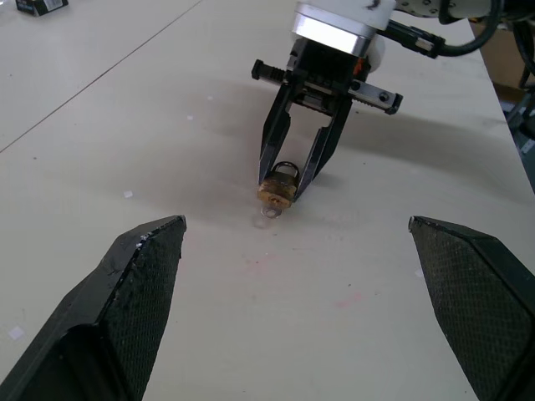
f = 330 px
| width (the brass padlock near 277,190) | 2.3 cm |
